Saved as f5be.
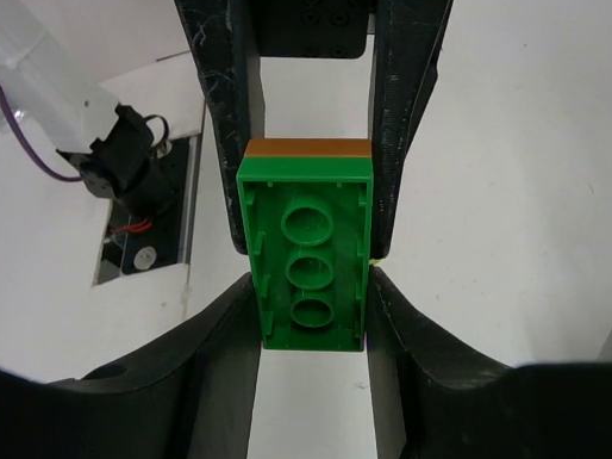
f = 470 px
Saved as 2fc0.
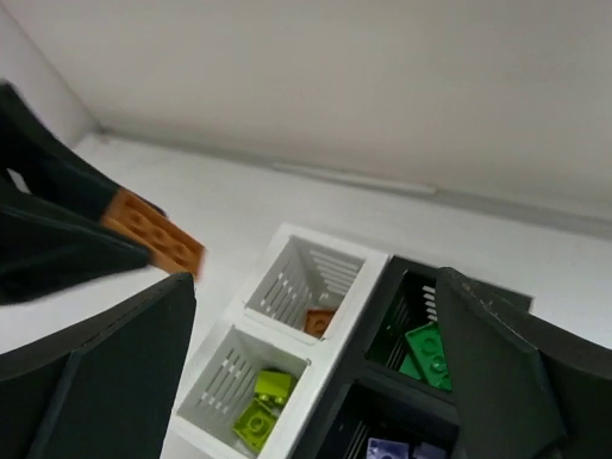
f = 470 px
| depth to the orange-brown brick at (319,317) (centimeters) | 47 |
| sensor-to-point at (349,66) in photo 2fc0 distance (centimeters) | 48 |
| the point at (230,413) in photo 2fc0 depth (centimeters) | 41 |
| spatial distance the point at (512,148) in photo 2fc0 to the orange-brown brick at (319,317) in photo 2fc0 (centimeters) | 26 |
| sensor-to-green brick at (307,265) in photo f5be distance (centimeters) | 14 |
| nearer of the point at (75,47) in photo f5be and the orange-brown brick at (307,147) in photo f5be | orange-brown brick at (307,147) in photo f5be |
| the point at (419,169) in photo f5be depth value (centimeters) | 50 |
